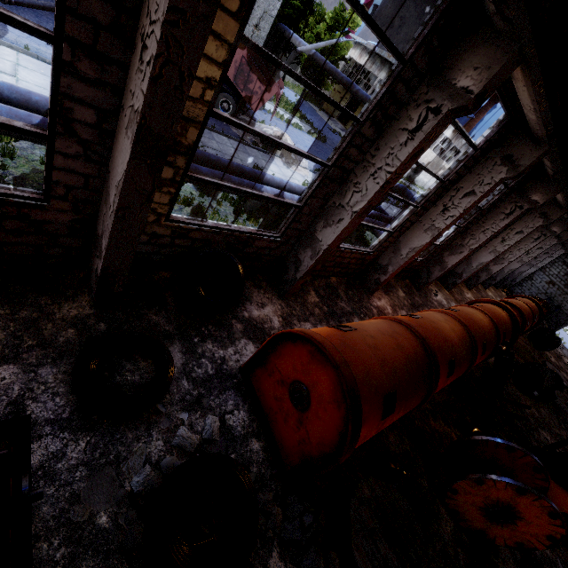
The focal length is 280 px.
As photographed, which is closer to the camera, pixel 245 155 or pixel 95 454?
pixel 95 454

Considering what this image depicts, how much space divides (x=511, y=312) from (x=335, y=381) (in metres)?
11.9

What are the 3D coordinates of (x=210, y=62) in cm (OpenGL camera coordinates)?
(-92, 279, -358)

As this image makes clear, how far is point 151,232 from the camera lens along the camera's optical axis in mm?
5246

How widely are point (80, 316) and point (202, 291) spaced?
81.7 inches

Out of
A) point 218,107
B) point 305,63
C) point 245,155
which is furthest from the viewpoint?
point 305,63

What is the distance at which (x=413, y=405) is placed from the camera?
213 inches

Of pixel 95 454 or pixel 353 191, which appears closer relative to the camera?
pixel 95 454

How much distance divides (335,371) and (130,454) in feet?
10.0

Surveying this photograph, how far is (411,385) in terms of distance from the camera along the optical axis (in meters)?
5.10

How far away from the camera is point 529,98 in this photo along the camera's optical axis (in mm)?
5656

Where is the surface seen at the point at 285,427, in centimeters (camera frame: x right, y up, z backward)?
(2, -244, -484)

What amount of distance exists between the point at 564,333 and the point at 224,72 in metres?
46.8

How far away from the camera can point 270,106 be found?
85.9 feet

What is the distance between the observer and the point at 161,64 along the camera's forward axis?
2.74 metres

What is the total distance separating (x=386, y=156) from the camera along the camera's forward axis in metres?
5.75

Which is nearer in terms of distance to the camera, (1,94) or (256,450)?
(256,450)

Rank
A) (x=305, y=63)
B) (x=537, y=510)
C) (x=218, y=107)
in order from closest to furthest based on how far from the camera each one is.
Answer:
(x=537, y=510)
(x=218, y=107)
(x=305, y=63)

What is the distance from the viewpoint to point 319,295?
30.0ft

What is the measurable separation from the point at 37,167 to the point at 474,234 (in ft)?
50.1

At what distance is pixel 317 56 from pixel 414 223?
60.1ft

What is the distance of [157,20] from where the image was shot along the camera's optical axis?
2621 mm

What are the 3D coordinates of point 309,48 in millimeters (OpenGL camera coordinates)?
(1854, 17268, -20812)
